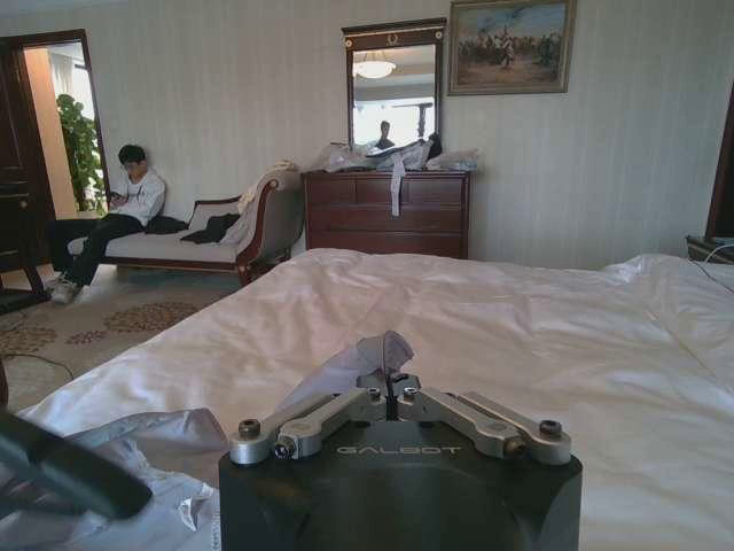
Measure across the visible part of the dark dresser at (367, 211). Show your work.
Physical span ≈ 113.8 cm
Endpoints: (306, 210), (468, 215)
Span in the image = √((468 − 306)² + (215 − 210)²) = 162 px
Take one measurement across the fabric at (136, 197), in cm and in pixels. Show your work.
Physical span ≈ 46.2 cm
Endpoints: (129, 215), (150, 169)
Span in the image = √((150 − 129)² + (215 − 169)²) = 51 px
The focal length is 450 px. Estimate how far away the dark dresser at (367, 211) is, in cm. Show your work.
Depth = focal length × physical span ÷ span in the image = 450 × 113.8 ÷ 162 = 316.1 cm
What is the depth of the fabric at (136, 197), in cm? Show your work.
Depth = focal length × physical span ÷ span in the image = 450 × 46.2 ÷ 51 = 407.6 cm
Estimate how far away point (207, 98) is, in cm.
378.1
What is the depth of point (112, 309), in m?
3.108
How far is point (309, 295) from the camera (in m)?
1.199
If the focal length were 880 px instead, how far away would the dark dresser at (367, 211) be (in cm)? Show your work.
Depth = focal length × physical span ÷ span in the image = 880 × 113.8 ÷ 162 = 618.2 cm
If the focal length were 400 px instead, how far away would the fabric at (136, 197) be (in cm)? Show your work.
Depth = focal length × physical span ÷ span in the image = 400 × 46.2 ÷ 51 = 362.4 cm
